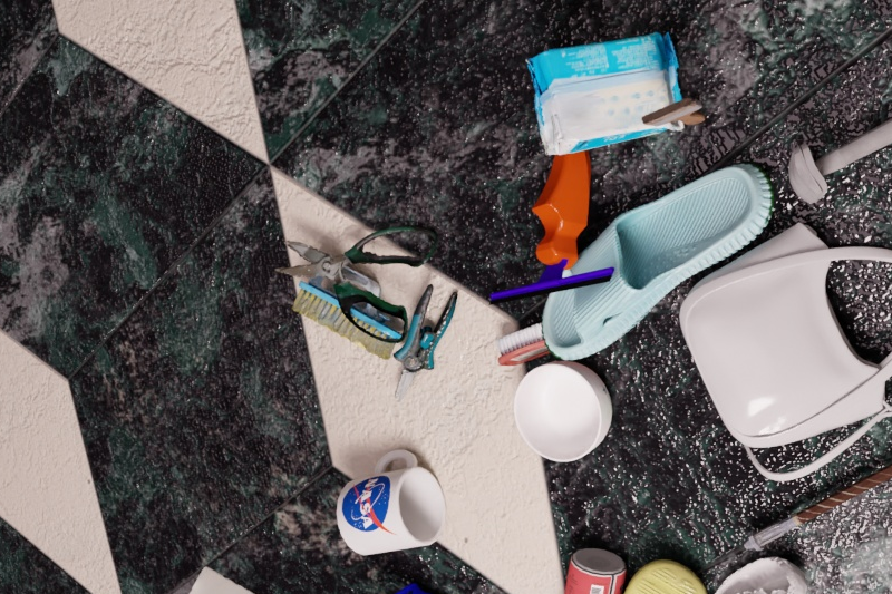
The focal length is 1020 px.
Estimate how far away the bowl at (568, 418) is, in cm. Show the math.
Endpoints: (562, 361), (562, 463)
Physical size ≈ 10.8 cm
Size in the image = 463 - 361 = 102 px
Depth = focal length · physical size / size in the image = 1020 · 10.8 / 102 = 108.0 cm
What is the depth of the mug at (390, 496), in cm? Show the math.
Endpoints: (336, 507), (445, 507)
Physical size ≈ 12.8 cm
Size in the image = 445 - 336 = 109 px
Depth = focal length · physical size / size in the image = 1020 · 12.8 / 109 = 119.8 cm
